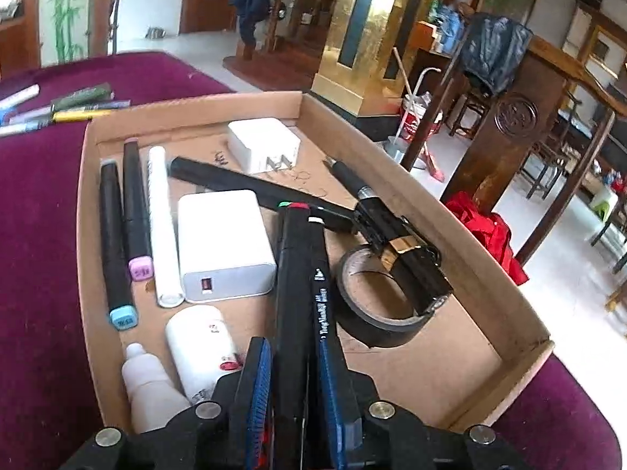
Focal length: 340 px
If the robot must leave behind whichever item appears nearer the bottom of the photo, which of the white power bank or the white plug does it take? Format: JSON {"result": "the white plug"}
If a cloth were dragged sideways across the view toward the left, which would be the final one it met, the white power bank or the black tape roll? Format: JSON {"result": "the white power bank"}
If a sensor reports each object's distance from the lens in meters, which reading would be lower, the white plug or the white power bank? Format: JSON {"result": "the white power bank"}
If the robot finishes with the black tape roll and moves on to the white power bank, is its sideways motion in the image to the right or left? Format: JSON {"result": "left"}
If the photo is rotated 90 degrees clockwise, which ends up farther right: the black tape roll or the white plug? Format: JSON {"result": "the white plug"}
